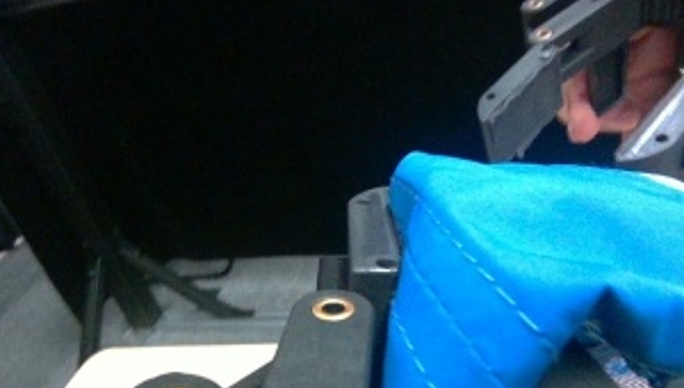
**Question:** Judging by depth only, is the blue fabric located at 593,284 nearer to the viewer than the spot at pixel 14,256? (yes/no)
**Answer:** Yes

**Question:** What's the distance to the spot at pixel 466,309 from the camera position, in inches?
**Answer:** 2.5

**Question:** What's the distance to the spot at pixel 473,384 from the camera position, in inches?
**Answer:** 2.4

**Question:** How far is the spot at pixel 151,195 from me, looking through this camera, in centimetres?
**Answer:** 168.6

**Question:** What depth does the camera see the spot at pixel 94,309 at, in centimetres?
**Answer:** 144.3

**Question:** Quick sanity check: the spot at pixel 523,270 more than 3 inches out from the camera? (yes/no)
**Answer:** No

